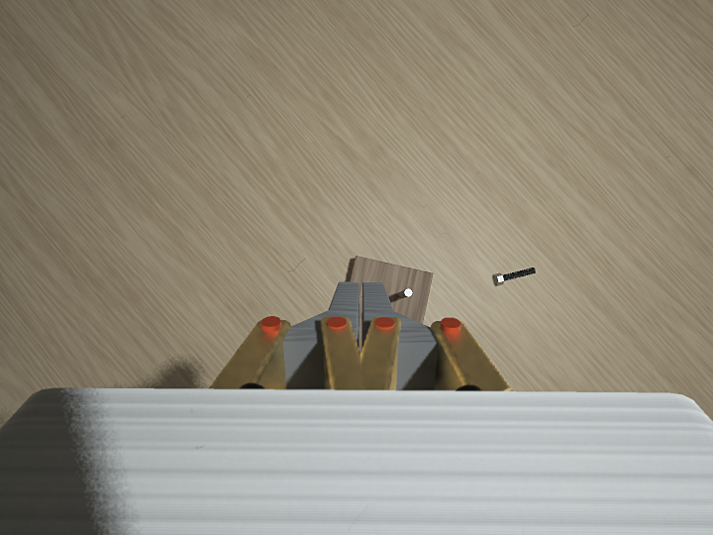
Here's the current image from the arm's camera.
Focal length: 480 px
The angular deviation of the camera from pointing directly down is 6°.
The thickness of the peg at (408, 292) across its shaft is 6 mm.
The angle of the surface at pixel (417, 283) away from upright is 90°.
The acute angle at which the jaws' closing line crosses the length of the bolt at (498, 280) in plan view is 14°.
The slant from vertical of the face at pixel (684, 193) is 90°.
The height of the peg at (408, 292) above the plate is 50 mm.
